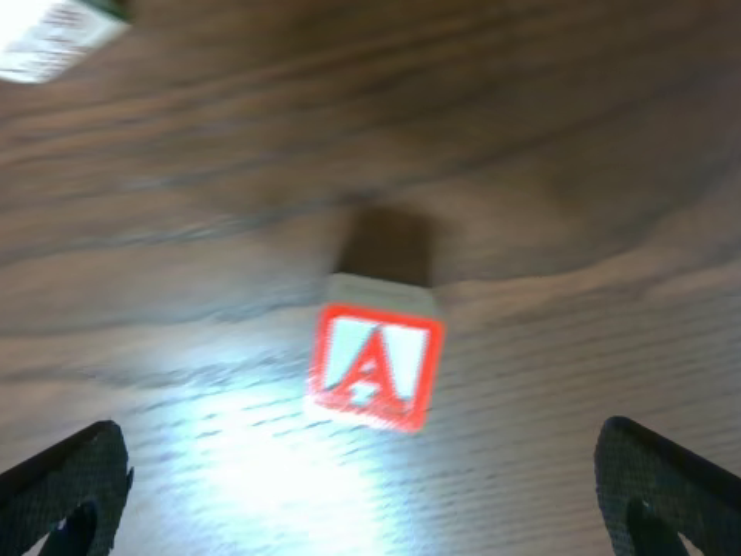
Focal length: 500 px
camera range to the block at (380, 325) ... 12.1 cm
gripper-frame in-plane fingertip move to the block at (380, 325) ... right 0.6 cm, then up 1.0 cm
